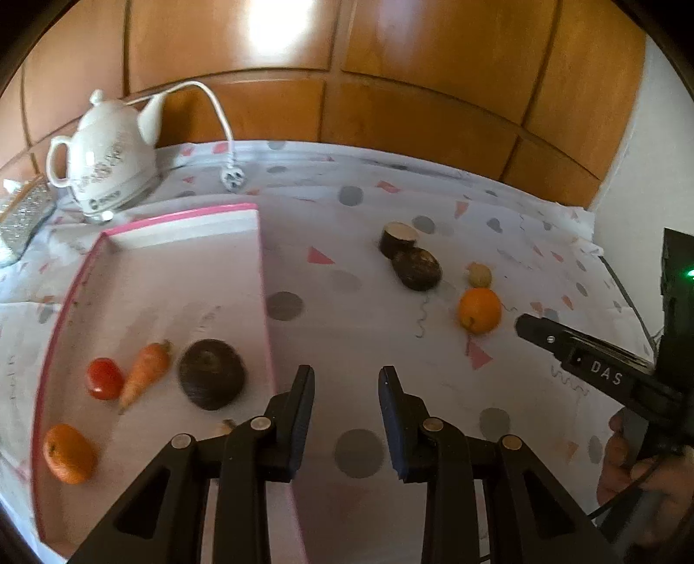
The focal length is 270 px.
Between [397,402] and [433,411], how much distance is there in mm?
91

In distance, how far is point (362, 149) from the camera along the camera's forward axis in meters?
0.387

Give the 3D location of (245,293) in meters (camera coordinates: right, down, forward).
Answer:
(-0.076, -0.007, 0.196)

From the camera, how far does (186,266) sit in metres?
0.205

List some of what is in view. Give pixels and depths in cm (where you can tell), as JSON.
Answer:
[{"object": "carrot", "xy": [145, 373], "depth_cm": 12.8}, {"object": "glass dish", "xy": [22, 217]}, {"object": "dark round fruit", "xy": [211, 374], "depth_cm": 12.9}, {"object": "orange", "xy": [68, 454]}, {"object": "pink-rimmed tray", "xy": [217, 282], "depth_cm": 19.9}, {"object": "tomato", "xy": [104, 378]}]

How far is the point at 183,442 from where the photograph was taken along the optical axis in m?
0.062

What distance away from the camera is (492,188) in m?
0.438

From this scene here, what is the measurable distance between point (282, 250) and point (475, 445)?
0.708ft

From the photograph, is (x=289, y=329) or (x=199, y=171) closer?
(x=289, y=329)

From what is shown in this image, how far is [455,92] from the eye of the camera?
12.59 inches

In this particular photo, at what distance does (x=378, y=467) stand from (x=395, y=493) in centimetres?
2.0

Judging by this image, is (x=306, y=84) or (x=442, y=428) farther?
(x=306, y=84)

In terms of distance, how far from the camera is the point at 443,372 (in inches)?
7.19

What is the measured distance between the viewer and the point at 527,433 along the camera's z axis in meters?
0.153

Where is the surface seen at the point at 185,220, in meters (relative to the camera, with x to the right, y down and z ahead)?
(-0.155, -0.080, 0.217)

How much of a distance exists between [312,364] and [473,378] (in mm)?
123

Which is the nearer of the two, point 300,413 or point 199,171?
point 300,413

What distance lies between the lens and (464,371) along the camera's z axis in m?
0.186
